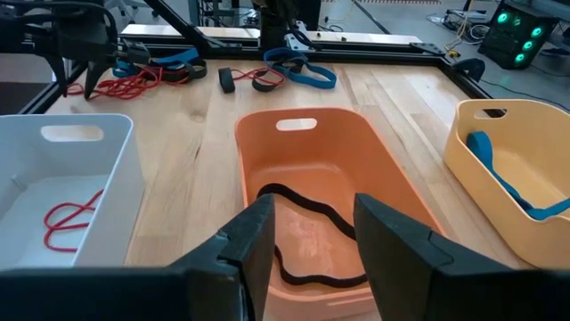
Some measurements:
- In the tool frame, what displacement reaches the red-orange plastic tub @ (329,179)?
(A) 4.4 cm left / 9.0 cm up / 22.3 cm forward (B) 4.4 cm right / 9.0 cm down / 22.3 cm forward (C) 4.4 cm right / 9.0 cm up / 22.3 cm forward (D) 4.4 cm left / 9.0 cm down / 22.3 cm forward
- B
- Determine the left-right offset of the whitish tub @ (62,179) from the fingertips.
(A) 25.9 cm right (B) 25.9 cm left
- B
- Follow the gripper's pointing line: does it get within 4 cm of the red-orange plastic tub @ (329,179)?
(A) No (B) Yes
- A
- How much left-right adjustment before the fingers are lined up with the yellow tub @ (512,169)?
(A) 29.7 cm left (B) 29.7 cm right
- B
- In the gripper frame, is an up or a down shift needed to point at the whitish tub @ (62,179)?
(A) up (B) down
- B
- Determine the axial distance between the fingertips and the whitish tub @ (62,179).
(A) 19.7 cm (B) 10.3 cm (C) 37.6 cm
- A
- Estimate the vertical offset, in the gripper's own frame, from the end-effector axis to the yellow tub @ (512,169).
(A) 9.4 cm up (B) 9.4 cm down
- B
